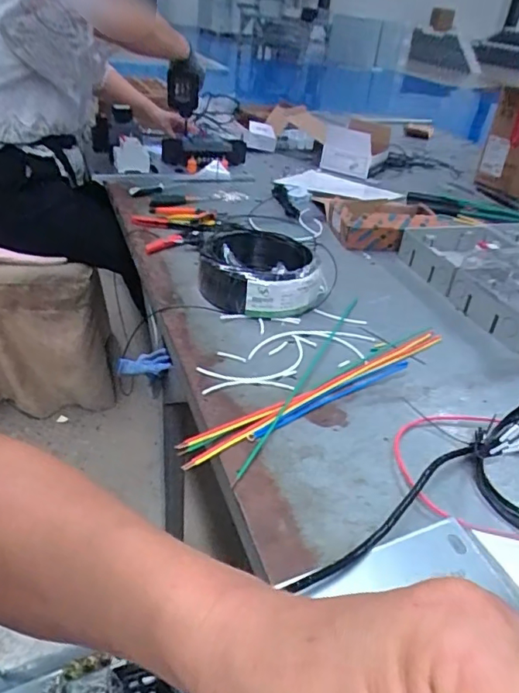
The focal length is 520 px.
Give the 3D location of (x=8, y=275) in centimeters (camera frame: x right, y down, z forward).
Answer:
(-57.0, -16.1, 119.1)

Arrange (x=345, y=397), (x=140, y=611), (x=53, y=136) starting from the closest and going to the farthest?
(x=140, y=611) < (x=345, y=397) < (x=53, y=136)

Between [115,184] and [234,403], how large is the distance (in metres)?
0.797

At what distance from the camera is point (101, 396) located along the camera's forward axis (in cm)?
140.7

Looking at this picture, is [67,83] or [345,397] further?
[67,83]

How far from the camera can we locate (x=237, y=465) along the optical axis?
1.796 ft

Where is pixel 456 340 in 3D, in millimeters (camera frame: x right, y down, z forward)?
(306, -9, 812)

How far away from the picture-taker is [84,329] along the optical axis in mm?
1335

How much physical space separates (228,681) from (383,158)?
158.4 cm

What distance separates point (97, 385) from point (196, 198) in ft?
1.893

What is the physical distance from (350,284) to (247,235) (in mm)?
238

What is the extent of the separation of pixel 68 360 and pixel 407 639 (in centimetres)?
130.4

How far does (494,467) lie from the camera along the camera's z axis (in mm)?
596

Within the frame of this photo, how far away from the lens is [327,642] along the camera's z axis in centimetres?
14.3

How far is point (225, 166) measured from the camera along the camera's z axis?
4.186 ft

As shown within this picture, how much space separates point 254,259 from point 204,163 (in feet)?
1.523

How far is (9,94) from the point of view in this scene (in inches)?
43.88

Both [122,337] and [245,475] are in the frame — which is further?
[122,337]

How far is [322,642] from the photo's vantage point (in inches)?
5.66

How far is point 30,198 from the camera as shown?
1219mm

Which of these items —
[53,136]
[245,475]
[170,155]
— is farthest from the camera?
[170,155]

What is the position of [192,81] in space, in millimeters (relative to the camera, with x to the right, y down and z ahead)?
(-154, -610, 1205)

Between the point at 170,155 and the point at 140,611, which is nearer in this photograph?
the point at 140,611
